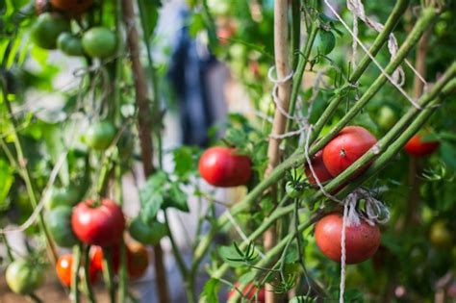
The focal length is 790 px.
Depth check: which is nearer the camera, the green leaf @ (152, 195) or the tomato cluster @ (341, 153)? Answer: The tomato cluster
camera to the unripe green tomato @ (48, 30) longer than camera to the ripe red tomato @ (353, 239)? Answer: Yes
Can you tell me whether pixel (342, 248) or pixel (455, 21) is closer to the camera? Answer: Pixel (342, 248)
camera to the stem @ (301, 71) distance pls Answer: About 904 millimeters
